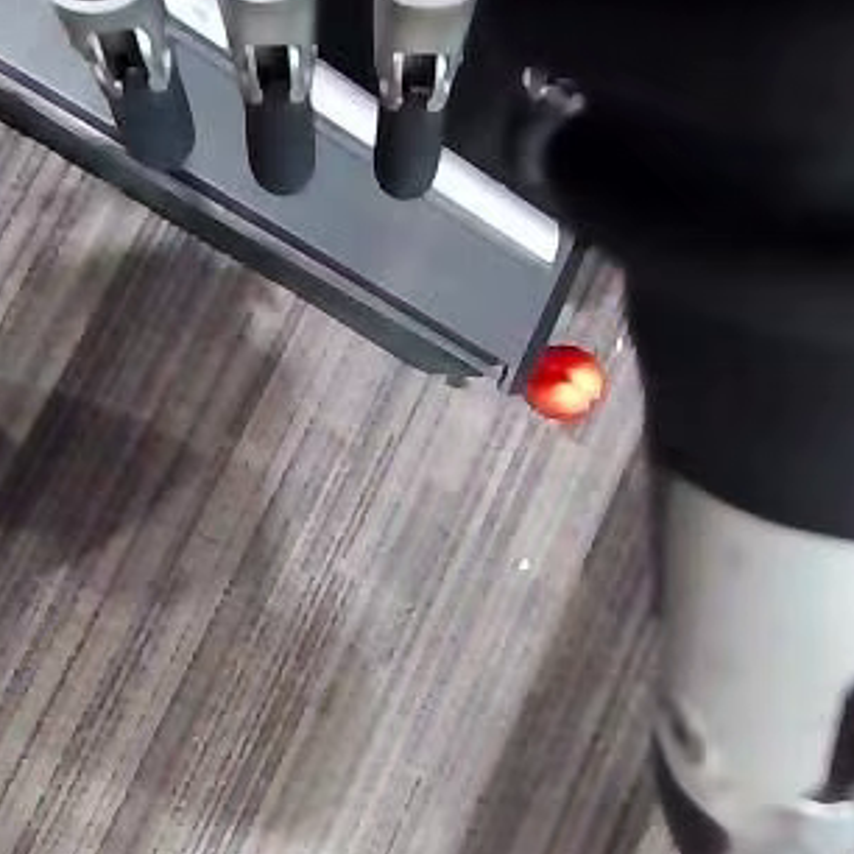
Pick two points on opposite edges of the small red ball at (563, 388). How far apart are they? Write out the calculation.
Physical span: about 6.3 cm
Opposite edges: (547, 421), (585, 346)
Apparent span = sqrt((585 - 547)^2 + (421 - 346)^2) = 84 px
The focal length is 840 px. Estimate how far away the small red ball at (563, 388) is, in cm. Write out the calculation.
Depth = focal length * physical span / apparent span = 840 * 6.3 / 84 = 63.0 cm
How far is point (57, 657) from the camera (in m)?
0.566
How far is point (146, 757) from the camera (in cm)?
58.7
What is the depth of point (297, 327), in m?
0.610
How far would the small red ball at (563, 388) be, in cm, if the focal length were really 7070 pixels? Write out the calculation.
Depth = focal length * physical span / apparent span = 7070 * 6.3 / 84 = 530.2 cm
